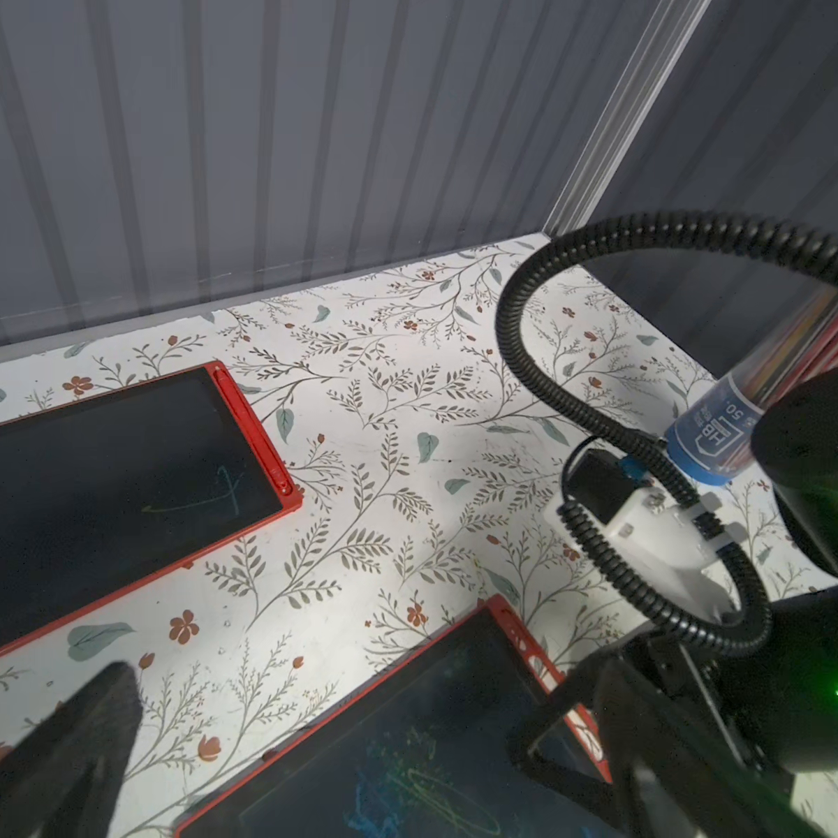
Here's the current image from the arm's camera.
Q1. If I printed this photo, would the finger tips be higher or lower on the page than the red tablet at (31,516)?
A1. The finger tips are lower in the photo.

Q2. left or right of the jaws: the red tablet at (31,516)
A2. Confirmed: left.

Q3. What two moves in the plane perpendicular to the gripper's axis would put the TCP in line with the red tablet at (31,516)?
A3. Go 204 millimetres left and 93 millimetres down.

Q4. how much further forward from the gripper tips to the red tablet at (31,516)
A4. Roughly 169 millimetres.

